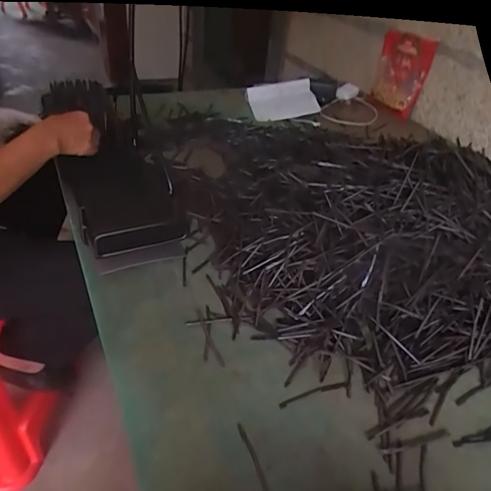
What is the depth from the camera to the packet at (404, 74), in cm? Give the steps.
Opposite edges: (413, 34), (388, 107)
Actual span across the line of sight: about 22.9 cm
Span in pixels = sqrt((413 - 388)^2 + (107 - 34)^2) = 77 px
Focal length: about 430 px
Distance from the camera = focal length * actual span / span in pixels = 430 * 22.9 / 77 = 127.9 cm
